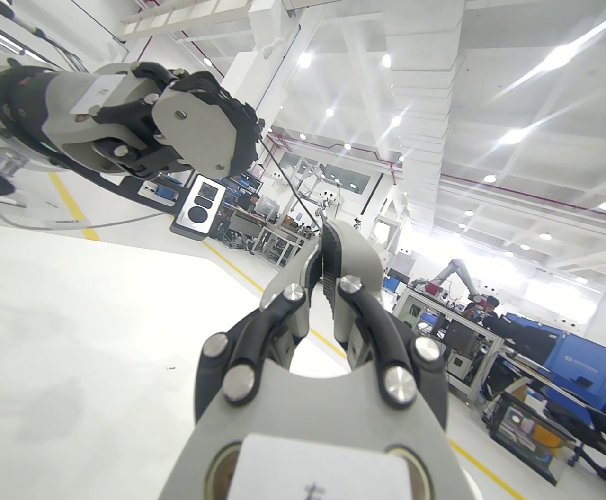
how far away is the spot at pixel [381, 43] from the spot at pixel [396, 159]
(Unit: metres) The straight-line distance between the spot at pixel [396, 159] and the spot at pixel [381, 43] is 3.21 m.
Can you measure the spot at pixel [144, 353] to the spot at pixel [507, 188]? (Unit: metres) The straight-line distance between the spot at pixel [144, 353] and the spot at pixel [507, 188] is 7.32 m.
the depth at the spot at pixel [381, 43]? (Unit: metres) Measured from the camera, the spot at pixel [381, 43] is 4.12 m away.
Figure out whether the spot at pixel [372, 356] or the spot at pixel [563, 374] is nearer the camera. Of the spot at pixel [563, 374] and the spot at pixel [372, 356], the shallower in depth is the spot at pixel [372, 356].
